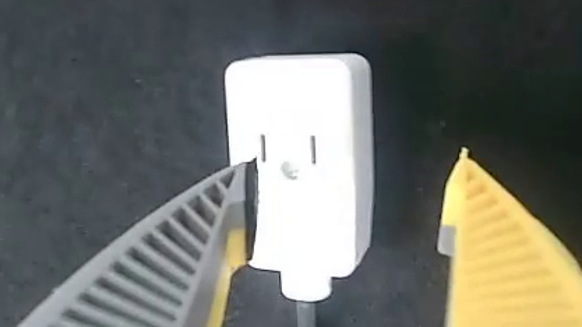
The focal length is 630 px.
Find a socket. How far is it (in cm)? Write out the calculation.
Pixel: (300, 161)
Opposite edges: (297, 57), (305, 301)
Apparent span = sqrt((305 - 297)^2 + (301 - 57)^2) = 244 px
Actual span ≈ 5.7 cm
Distance from the camera = focal length * actual span / apparent span = 630 * 5.7 / 244 = 14.7 cm
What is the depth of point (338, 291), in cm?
16.2
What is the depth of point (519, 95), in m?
0.14
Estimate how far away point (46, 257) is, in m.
0.20
